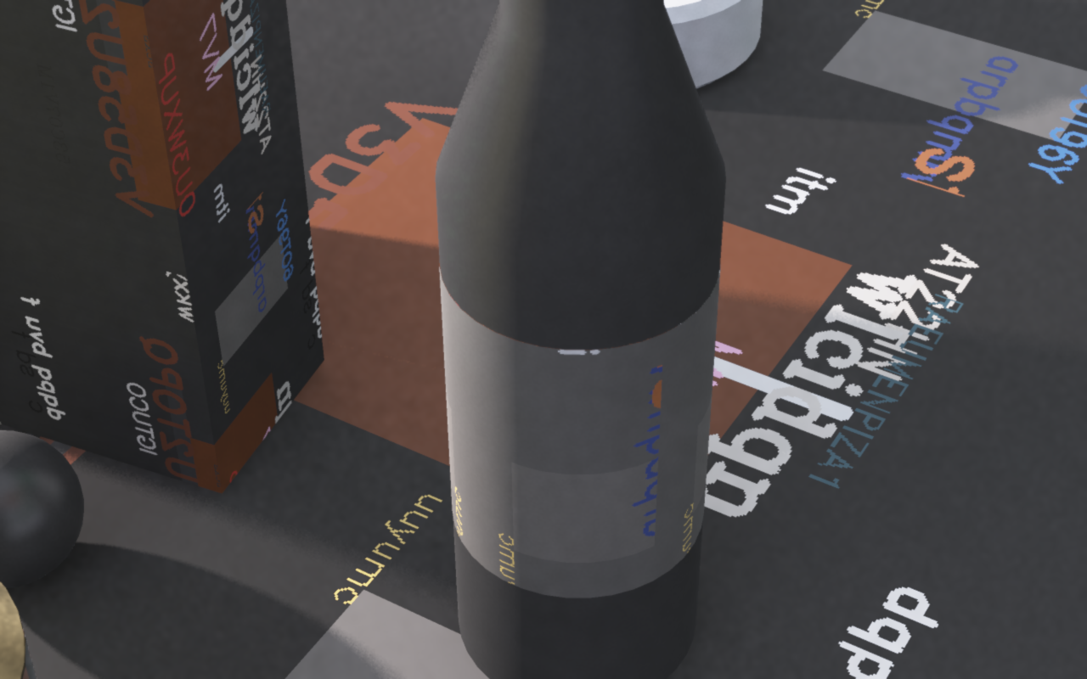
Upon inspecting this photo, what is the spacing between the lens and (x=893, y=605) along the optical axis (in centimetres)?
49.5

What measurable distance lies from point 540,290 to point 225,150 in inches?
4.93

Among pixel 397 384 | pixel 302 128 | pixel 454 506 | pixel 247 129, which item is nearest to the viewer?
pixel 454 506

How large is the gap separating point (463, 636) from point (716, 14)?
260 mm

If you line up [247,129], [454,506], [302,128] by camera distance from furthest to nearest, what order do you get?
[302,128], [247,129], [454,506]

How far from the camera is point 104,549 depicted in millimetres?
512

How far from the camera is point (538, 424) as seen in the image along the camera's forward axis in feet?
1.348

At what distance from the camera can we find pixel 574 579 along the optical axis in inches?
17.35

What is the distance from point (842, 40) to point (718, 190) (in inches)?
12.56

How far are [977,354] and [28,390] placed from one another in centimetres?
26.9

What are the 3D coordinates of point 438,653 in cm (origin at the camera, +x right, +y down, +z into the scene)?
(-2.6, 7.8, 48.4)

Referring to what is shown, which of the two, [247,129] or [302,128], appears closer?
[247,129]

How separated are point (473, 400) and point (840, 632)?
5.04 inches

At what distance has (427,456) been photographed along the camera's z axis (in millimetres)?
537

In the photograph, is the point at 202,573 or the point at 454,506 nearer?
the point at 454,506

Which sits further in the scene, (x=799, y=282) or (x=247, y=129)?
(x=799, y=282)

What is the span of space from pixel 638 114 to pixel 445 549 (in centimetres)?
17.5

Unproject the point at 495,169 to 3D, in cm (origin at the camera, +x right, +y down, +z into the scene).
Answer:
(-0.9, -3.3, 38.0)

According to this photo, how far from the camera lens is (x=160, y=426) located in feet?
1.699

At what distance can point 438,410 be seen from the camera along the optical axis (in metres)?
0.551

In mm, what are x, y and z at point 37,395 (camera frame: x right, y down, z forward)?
(-138, 15, 532)

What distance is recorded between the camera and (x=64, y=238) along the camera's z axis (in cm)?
48.6

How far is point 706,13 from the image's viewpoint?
0.651 m
